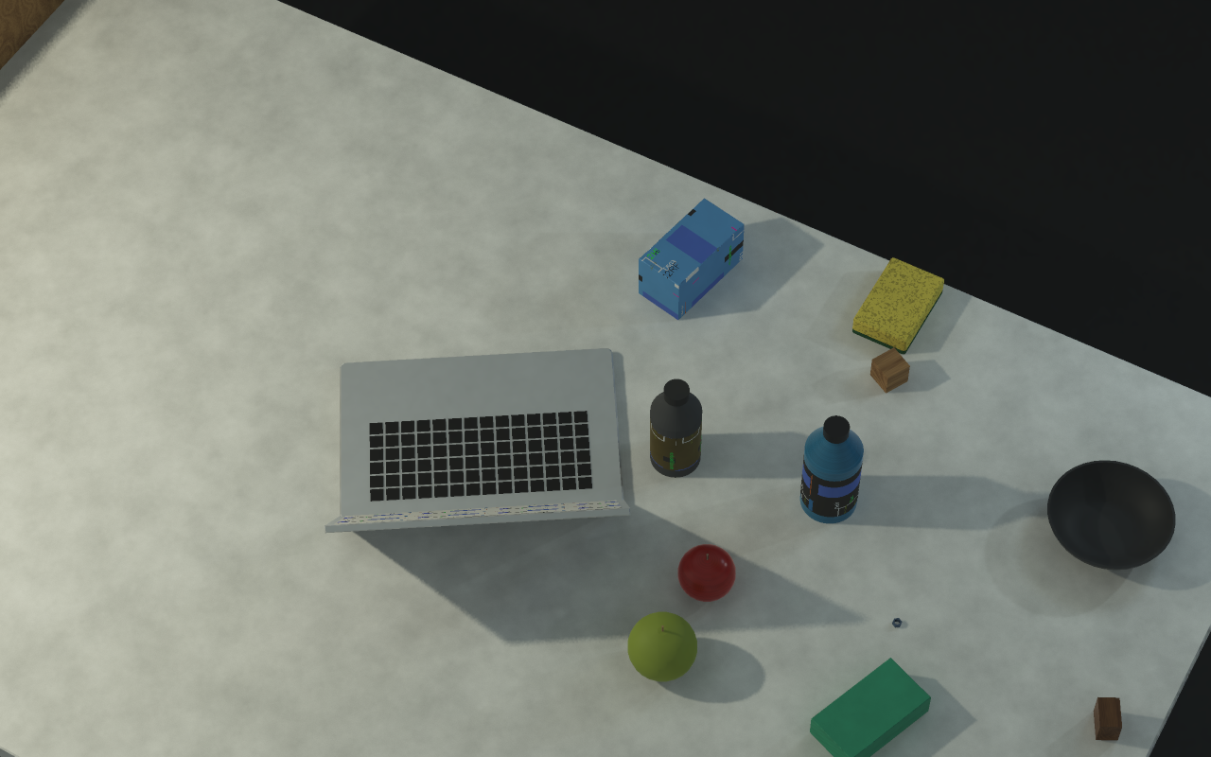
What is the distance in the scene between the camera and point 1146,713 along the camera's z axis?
9.370 ft

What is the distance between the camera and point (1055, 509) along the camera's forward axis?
2.985m

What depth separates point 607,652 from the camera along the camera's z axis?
9.544 ft

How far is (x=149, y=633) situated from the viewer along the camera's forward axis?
293.0 cm

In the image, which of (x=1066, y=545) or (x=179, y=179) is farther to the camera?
(x=179, y=179)

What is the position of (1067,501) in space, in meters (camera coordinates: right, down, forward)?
(0.544, 0.144, 3.001)

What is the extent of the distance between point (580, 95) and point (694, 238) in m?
1.117

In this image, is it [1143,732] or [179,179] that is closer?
[1143,732]

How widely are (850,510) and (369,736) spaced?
621 millimetres

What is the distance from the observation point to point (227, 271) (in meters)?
3.229

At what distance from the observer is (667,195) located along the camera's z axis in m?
3.291

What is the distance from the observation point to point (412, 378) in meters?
3.116

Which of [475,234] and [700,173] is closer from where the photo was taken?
[475,234]

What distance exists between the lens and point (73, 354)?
124.32 inches

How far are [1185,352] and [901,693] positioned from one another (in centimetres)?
127.3

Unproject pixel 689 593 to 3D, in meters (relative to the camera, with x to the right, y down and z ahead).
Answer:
(0.096, 0.246, 2.919)

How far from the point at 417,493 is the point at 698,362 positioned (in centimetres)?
39.0
